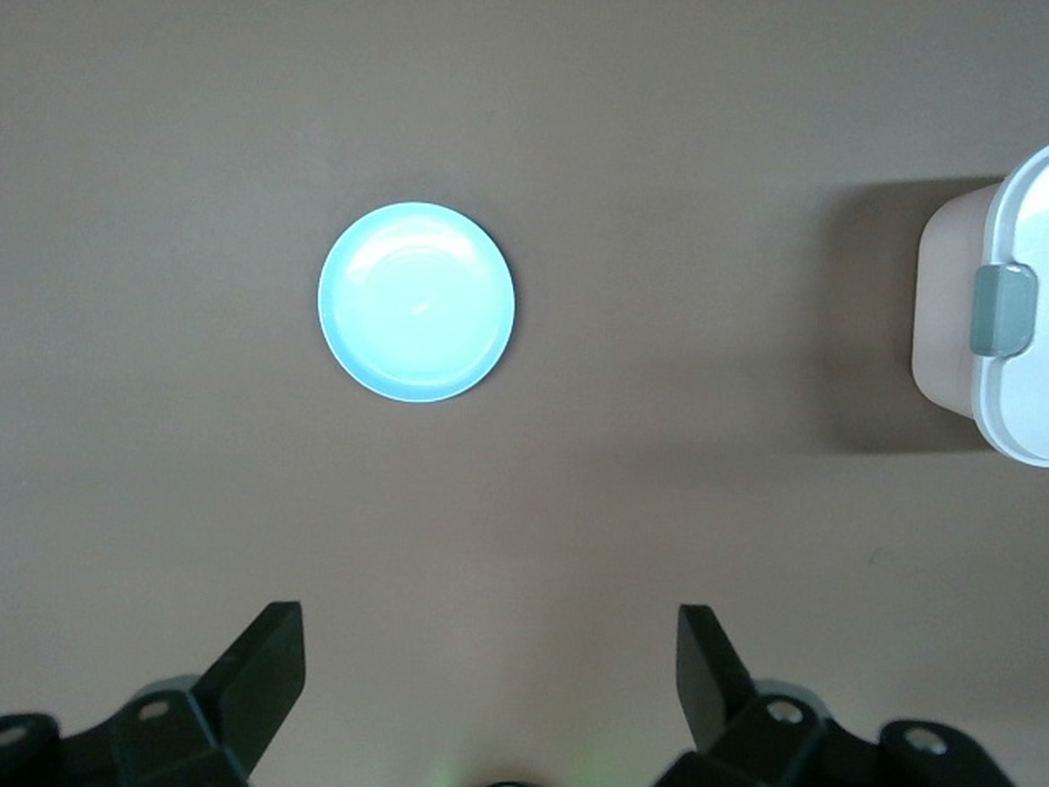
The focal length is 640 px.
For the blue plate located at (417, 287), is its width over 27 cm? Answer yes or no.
no
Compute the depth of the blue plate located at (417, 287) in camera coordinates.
60.3 cm
